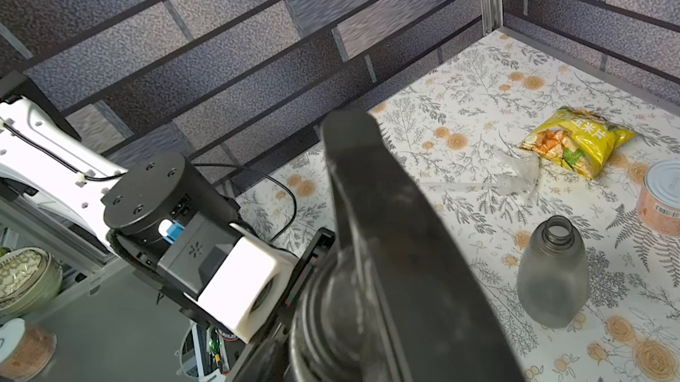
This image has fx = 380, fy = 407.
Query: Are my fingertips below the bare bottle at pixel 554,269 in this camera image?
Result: Yes.
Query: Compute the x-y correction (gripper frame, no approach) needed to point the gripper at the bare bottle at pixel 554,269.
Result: Right 18.8 cm, then down 20.1 cm.
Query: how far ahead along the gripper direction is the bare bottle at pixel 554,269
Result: About 24.2 cm.
